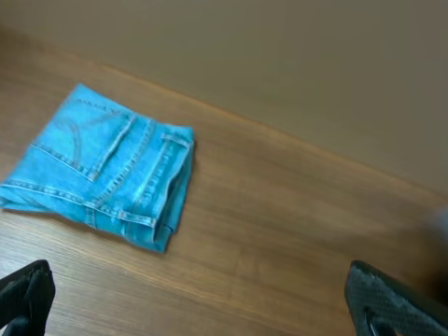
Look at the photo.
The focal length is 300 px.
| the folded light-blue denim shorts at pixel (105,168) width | 10 inches. |
